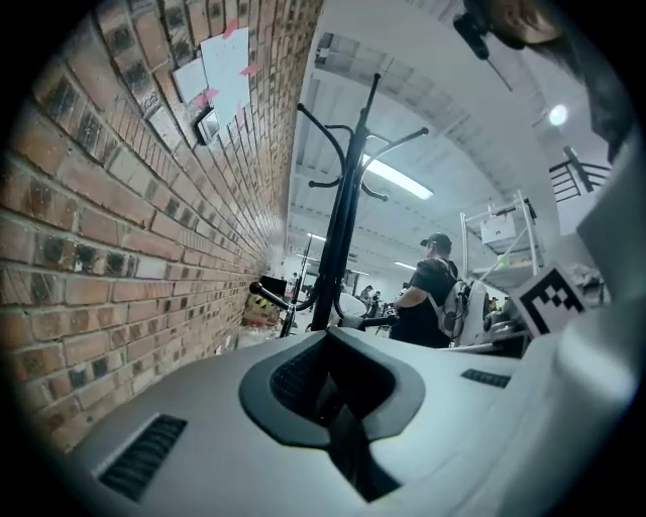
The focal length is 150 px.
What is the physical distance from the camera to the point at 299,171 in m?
2.270

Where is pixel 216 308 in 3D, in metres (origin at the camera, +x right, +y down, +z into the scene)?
(-0.668, 0.311, 0.804)

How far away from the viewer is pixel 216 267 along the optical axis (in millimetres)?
702

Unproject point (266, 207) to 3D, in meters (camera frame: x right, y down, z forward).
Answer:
(-0.550, -0.487, 1.367)

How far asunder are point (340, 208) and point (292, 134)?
1416 millimetres

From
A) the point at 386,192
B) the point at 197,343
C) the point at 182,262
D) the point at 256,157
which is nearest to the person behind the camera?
the point at 182,262

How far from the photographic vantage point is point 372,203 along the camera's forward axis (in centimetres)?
279.1

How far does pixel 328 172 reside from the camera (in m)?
2.299

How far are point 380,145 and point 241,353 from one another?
2.216 m

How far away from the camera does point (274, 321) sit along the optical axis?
5.441 ft

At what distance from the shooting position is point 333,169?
7.241 ft

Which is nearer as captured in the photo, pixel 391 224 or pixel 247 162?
pixel 247 162

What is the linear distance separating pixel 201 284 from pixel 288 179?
1.775m

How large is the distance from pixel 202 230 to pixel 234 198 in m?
0.270

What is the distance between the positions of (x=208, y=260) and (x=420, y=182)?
2.130 meters

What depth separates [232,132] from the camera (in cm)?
42.7

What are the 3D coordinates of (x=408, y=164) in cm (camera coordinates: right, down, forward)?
(112.2, -126.6, 170.1)

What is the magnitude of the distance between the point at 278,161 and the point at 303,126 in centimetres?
91.7

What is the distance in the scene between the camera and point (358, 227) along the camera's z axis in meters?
3.921

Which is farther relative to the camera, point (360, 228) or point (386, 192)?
point (360, 228)

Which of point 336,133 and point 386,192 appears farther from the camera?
point 386,192

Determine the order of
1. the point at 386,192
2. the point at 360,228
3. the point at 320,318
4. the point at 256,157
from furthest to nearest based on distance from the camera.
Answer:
the point at 360,228 → the point at 386,192 → the point at 256,157 → the point at 320,318

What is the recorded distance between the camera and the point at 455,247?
329.0 cm
